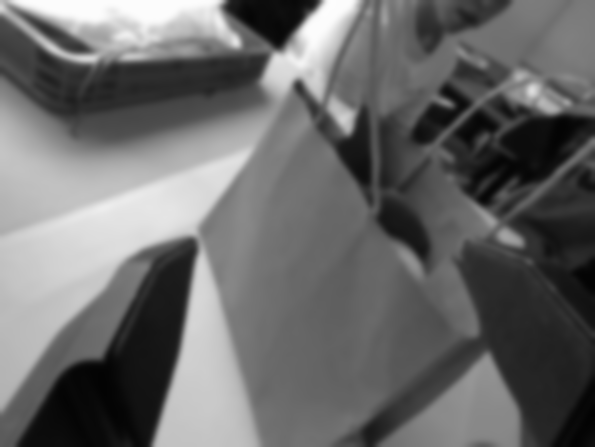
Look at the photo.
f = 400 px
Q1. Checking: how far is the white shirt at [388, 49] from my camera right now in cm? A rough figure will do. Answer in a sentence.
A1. The white shirt at [388, 49] lies at roughly 89 centimeters from the camera.

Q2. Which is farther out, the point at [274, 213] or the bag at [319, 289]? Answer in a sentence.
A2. Of the point at [274, 213] and the bag at [319, 289], the more remote from the camera is the point at [274, 213].

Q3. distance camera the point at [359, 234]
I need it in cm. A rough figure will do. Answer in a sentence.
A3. In camera coordinates, the point at [359, 234] has a depth of 19 centimeters.

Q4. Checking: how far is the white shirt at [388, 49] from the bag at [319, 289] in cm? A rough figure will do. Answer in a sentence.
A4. The straight-line distance between the white shirt at [388, 49] and the bag at [319, 289] is 82 centimeters.

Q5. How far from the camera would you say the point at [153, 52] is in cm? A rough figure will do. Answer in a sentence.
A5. The estimated depth of the point at [153, 52] from the camera is 41 centimeters.

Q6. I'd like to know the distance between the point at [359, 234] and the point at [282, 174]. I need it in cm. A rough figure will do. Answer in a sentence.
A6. From the point at [359, 234] to the point at [282, 174] it is 7 centimeters.

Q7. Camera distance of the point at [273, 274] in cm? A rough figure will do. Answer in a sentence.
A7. The point at [273, 274] sits 24 centimeters from the camera.

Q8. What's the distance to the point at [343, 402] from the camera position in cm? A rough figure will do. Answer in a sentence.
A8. The point at [343, 402] appears at a camera distance of 19 centimeters.

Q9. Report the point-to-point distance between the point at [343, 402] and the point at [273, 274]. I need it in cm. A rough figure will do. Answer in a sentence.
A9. Going straight from the point at [343, 402] to the point at [273, 274] covers 8 centimeters.

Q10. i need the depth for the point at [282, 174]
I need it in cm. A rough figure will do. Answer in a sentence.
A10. The image puts the point at [282, 174] at a depth of 24 centimeters.

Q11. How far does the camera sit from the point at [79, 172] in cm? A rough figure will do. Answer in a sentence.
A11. The point at [79, 172] has a depth from the camera of 32 centimeters.

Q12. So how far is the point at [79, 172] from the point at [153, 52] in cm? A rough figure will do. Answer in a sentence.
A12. From the point at [79, 172] to the point at [153, 52] it is 16 centimeters.

